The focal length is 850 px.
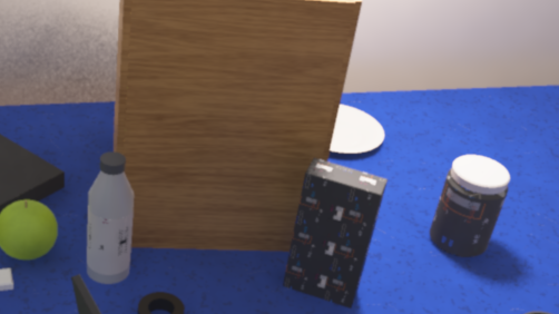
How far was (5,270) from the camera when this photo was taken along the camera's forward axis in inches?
40.61

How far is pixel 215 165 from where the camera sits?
3.516ft

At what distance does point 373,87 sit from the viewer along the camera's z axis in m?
1.695

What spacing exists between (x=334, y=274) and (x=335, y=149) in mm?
352

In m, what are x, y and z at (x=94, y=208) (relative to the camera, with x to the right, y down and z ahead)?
(-0.221, 0.061, 1.001)

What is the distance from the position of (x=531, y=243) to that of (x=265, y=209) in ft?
1.372

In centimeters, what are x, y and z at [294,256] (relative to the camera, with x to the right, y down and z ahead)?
(1.9, 12.6, 107.5)

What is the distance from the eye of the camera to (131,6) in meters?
0.939

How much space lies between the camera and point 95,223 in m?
1.011

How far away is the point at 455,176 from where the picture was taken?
117.1 cm

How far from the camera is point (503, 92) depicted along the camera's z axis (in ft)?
5.518

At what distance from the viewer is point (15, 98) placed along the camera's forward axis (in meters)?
1.457

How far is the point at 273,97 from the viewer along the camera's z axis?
1030 mm

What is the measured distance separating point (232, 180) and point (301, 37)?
0.696 ft

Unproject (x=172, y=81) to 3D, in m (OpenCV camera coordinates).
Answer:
(-0.126, -0.088, 0.998)
